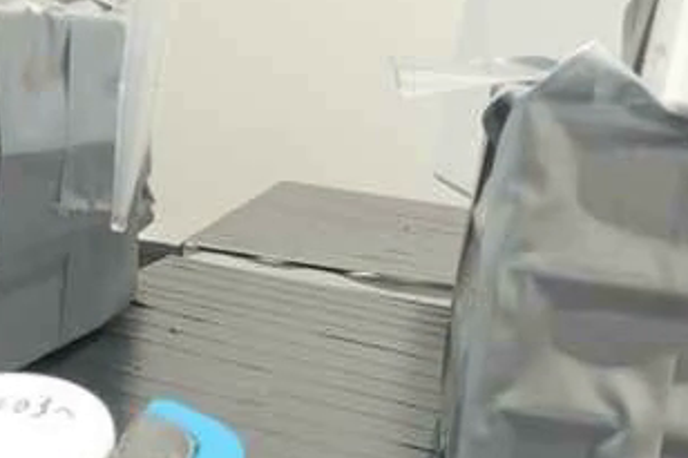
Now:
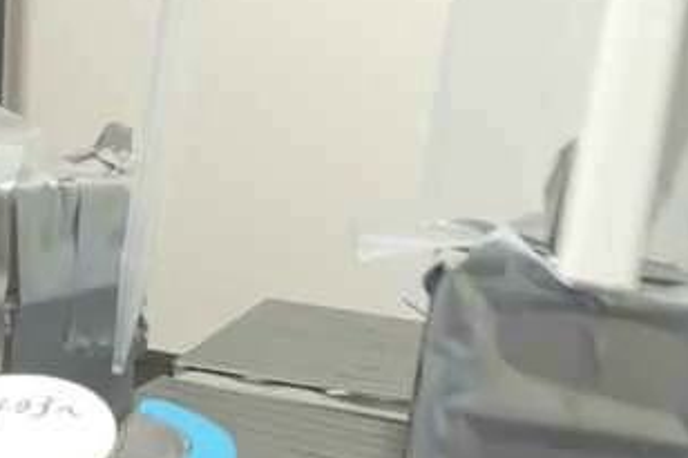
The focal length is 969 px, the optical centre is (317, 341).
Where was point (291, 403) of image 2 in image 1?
[313, 285]
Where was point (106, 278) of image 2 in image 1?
[102, 132]
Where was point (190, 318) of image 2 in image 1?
[198, 200]
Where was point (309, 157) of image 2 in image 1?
[324, 35]
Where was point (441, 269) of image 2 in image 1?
[505, 103]
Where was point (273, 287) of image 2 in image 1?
[286, 176]
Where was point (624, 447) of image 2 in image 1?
out of view
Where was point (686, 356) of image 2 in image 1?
out of view
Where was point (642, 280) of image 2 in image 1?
out of view
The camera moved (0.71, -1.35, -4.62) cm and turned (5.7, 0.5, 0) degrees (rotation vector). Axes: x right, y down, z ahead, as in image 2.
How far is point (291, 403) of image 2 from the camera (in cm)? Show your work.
Match in image 1: (313, 285)
Lens distortion: small
With the camera's turn undone = (313, 285) rotated by (-5.7, -0.5, 0) degrees = (305, 381)
Shift in y = 381 - 403 = -22 px
Pixels from centre = 381 - 341 = 40 px
Depth = (focal length * move down - pixels from centre * move ahead) / shift = (969 * (-1.35) - 40 * (-4.62)) / (-22) = (-1308.15 - (-184.8)) / (-22) = -1123.35 / (-22) = 51.1 cm
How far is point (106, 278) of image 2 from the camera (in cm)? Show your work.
Match in image 1: (102, 132)
Lens distortion: small
With the camera's turn undone = (102, 132) rotated by (-5.7, -0.5, 0) degrees = (97, 231)
Shift in y = 231 - 278 = -47 px
Pixels from centre = 231 - 341 = -110 px
Depth = (focal length * move down - pixels from centre * move ahead) / shift = (969 * (-1.35) - (-110) * (-4.62)) / (-47) = (-1308.15 - 508.2) / (-47) = -1816.35 / (-47) = 38.6 cm
